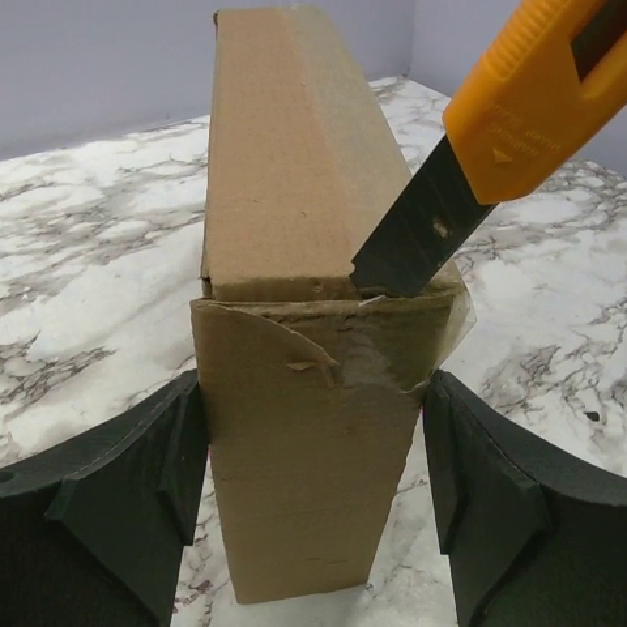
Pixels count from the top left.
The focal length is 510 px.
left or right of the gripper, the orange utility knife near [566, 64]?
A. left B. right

B. right

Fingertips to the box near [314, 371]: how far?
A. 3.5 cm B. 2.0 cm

B. 2.0 cm

